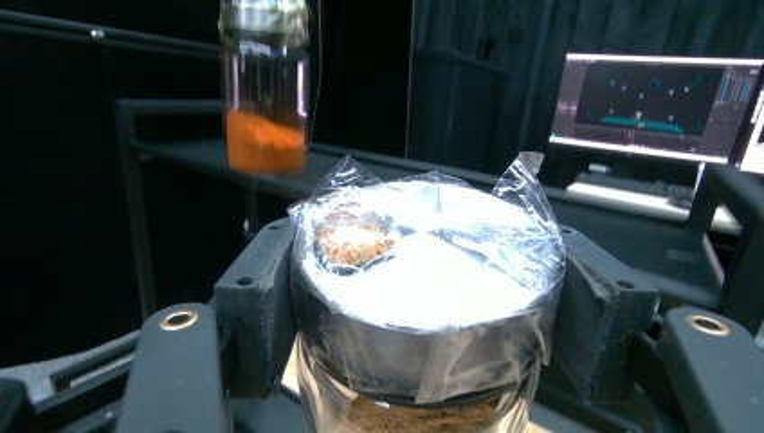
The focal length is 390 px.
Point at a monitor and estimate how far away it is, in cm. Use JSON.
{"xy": [651, 105], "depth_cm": 163.2}
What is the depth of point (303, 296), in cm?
7.8
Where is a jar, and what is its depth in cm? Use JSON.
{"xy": [263, 24], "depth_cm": 23.9}
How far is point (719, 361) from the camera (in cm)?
5.6
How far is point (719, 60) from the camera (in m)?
1.495
